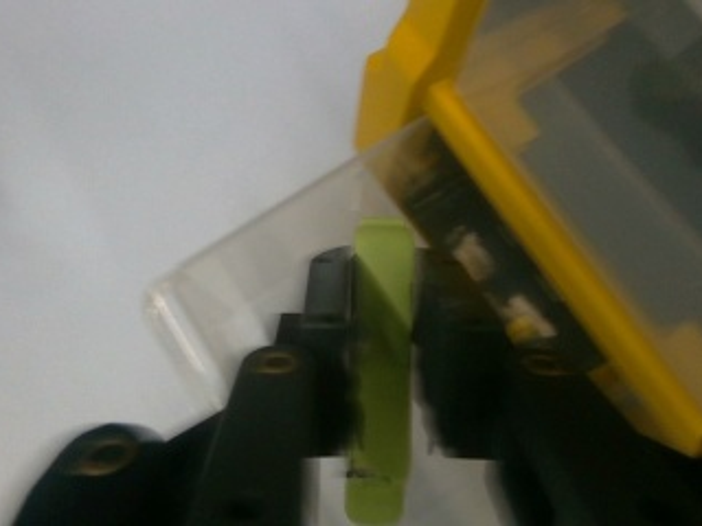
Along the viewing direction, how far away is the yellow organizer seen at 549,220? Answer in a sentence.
The camera is 12.7 centimetres from the yellow organizer seen at 549,220.
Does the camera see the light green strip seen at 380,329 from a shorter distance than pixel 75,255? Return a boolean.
true
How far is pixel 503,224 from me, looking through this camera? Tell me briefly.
About 14.4 centimetres.
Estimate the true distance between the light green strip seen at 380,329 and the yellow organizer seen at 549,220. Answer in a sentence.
I get 6.6 centimetres.
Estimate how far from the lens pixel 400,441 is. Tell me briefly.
Somewhere near 8.4 centimetres.
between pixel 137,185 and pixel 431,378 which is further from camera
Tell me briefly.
Pixel 137,185, I'd say.
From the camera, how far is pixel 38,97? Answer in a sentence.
The camera is 25.9 centimetres from pixel 38,97.
